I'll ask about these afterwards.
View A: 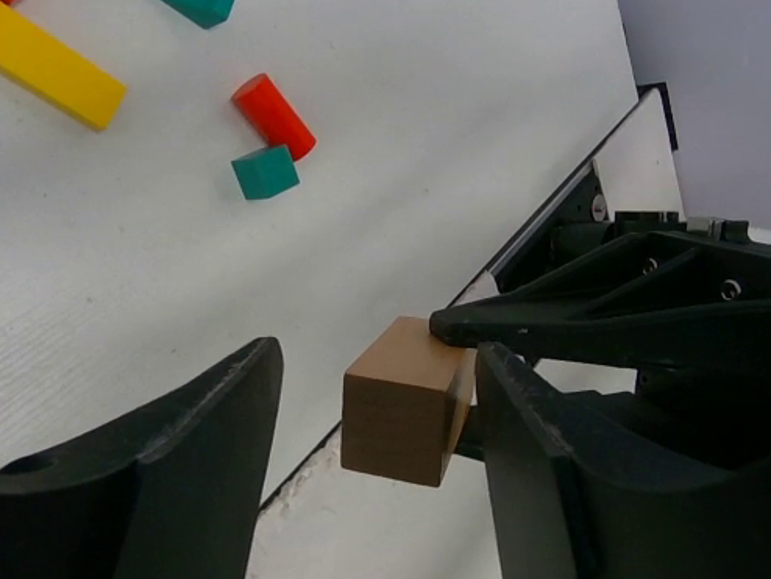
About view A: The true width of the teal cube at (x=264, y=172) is 1.3 inches.
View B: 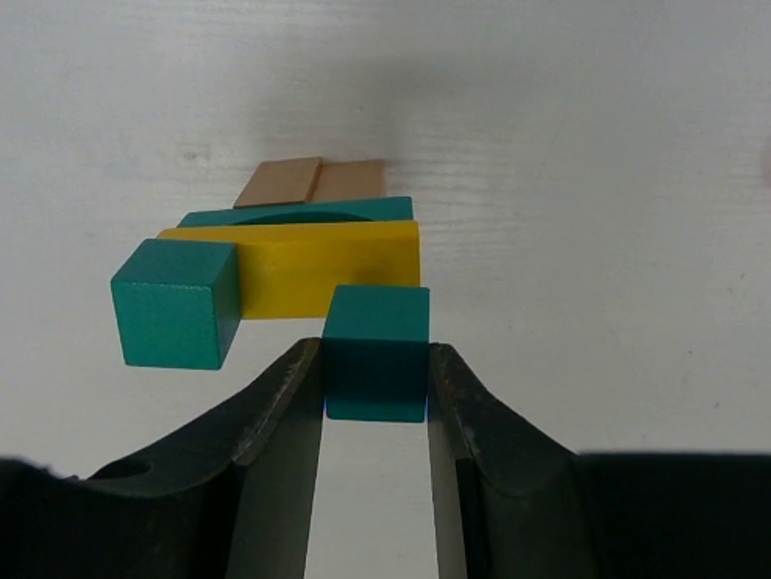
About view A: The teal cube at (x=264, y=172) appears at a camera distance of 13.6 inches.
